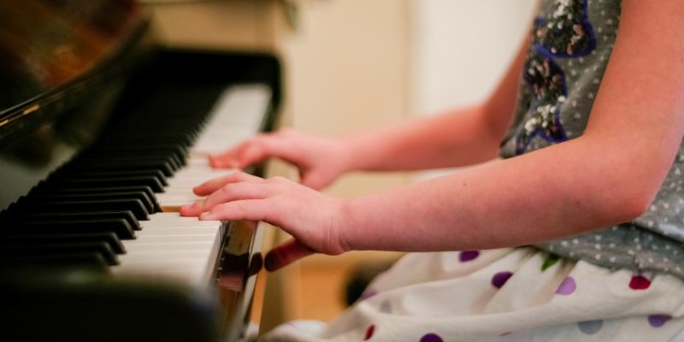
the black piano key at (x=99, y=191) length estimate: 4 inches
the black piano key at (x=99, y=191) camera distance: 31 inches
